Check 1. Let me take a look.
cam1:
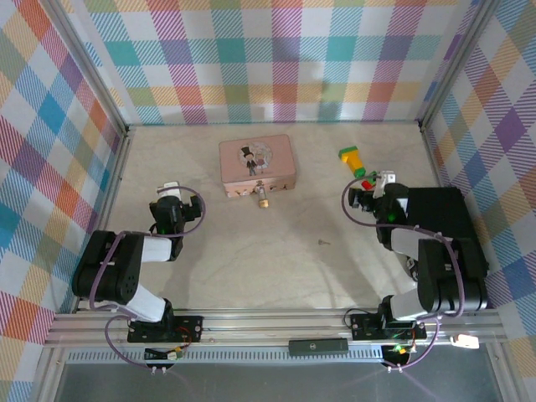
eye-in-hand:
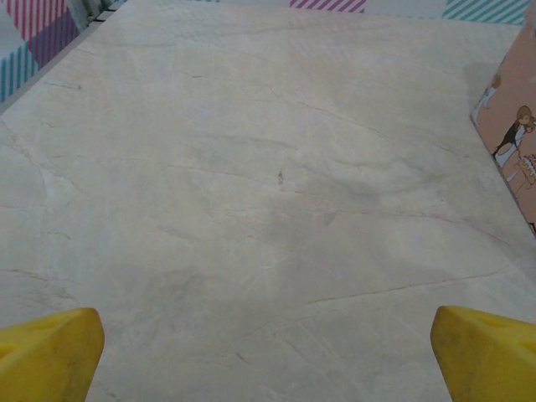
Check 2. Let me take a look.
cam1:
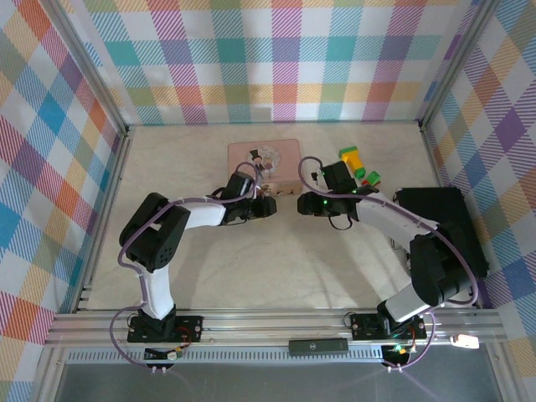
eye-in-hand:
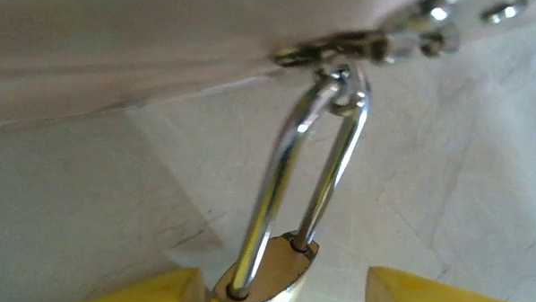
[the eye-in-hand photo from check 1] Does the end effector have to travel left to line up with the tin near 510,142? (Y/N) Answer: N
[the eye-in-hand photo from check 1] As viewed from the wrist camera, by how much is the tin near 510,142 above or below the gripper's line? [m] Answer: 0.018 m up in the wrist view.
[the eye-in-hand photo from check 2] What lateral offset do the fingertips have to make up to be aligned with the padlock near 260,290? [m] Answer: Something like 0.006 m to the left.
